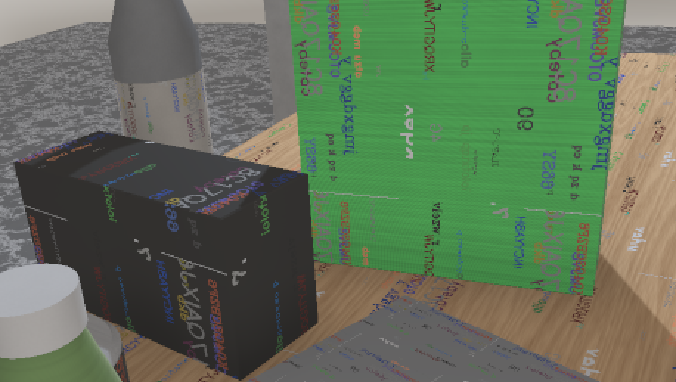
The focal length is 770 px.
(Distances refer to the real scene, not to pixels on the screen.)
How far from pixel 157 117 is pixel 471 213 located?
8.14 inches

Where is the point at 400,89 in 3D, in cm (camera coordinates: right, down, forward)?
(3.3, -5.5, 43.0)

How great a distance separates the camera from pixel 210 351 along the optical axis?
0.38m

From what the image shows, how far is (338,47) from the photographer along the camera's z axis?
17.05 inches

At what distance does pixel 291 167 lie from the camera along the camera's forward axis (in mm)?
657

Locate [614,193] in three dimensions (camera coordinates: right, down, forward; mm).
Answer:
(193, 3, 569)

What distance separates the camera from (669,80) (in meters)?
0.83

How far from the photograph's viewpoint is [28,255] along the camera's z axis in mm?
2174

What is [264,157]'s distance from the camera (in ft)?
2.25

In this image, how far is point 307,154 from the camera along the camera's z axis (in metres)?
0.46

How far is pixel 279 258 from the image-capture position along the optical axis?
38.2cm

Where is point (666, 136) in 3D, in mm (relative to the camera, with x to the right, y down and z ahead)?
(268, -44, 674)

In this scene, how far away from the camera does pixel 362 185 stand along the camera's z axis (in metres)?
0.46
